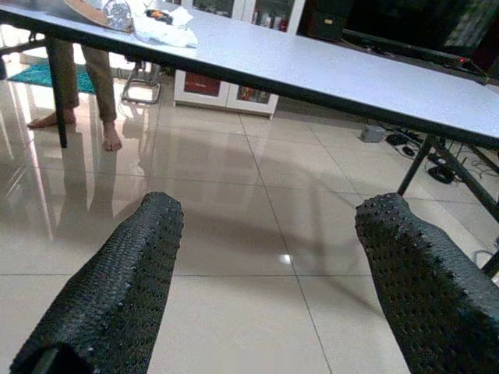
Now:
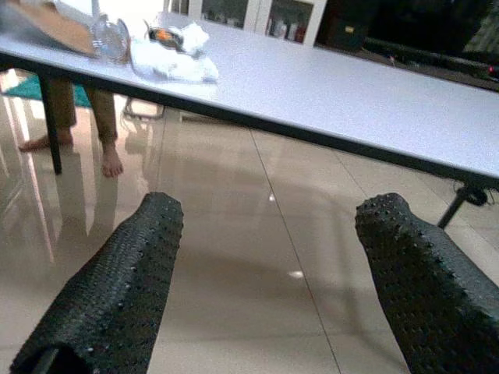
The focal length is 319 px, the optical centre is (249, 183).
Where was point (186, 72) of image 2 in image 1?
[174, 38]
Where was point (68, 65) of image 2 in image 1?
[88, 32]
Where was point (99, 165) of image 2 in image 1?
[100, 141]
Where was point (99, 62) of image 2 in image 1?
[110, 31]
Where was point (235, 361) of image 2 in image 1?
[218, 293]
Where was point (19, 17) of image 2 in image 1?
out of view
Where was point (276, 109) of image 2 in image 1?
[240, 65]
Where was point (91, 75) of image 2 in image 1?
[105, 39]
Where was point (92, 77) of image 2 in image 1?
[106, 40]
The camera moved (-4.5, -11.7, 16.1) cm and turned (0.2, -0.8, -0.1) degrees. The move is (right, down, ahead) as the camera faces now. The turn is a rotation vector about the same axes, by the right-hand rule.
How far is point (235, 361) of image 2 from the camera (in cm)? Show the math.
Same point in image 1: (218, 293)
Lens distortion: small
With the camera's turn undone = (218, 293) rotated by (-0.2, 0.8, 0.1) degrees = (222, 294)
Shift in y = 294 - 361 = -67 px
Pixels from centre = 294 - 183 = 111 px
Depth = (focal length * move down - pixels from centre * move ahead) / shift = (319 * (-11.7) - 111 * 16.1) / (-67) = (-3732.3 - 1787.1) / (-67) = -5519.4 / (-67) = 82.4 cm
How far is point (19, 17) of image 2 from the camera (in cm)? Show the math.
Same point in image 1: out of view, so can't triangulate
Estimated depth ≈ 44.6 cm
